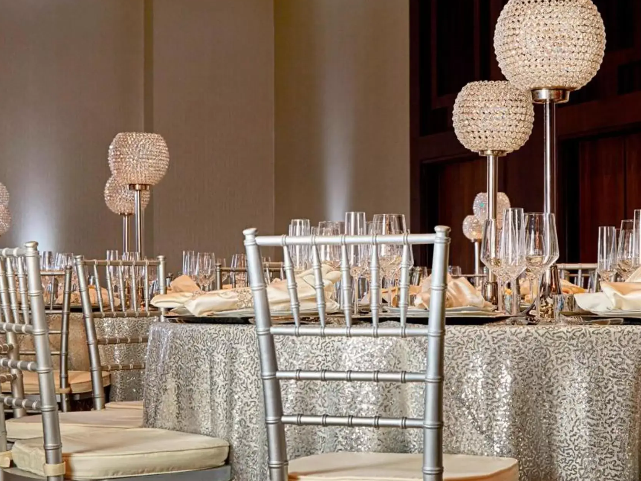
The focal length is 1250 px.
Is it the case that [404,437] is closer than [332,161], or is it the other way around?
[404,437]

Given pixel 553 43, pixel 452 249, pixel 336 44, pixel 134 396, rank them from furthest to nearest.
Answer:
pixel 336 44, pixel 452 249, pixel 134 396, pixel 553 43

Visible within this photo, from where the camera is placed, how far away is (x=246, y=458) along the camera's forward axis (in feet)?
8.74

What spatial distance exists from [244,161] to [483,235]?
34.9ft

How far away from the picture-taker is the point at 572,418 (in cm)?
243

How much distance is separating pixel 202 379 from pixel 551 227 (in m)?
0.84

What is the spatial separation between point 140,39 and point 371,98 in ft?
10.9

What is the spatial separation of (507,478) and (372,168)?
9.17m

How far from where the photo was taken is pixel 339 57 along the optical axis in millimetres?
11916

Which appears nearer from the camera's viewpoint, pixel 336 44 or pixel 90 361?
pixel 90 361

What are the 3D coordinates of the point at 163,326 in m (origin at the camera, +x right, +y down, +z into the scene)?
(-0.37, 0.20, 2.96)

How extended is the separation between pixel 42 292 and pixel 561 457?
107 cm

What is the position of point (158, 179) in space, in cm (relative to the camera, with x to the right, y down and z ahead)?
(-85, -32, 651)

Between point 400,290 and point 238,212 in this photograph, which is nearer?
point 400,290

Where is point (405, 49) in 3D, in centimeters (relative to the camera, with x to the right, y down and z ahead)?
(73, -165, 1081)

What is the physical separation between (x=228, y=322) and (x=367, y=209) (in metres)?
8.62

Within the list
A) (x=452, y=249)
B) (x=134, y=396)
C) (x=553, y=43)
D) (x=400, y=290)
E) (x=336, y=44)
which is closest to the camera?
(x=400, y=290)

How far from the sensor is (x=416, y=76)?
34.8 feet

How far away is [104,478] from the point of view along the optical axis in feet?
8.17

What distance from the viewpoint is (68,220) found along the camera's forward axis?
43.0ft

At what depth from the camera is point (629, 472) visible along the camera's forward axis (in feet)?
7.92

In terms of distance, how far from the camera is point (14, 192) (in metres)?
12.9

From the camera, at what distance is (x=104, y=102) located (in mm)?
13313
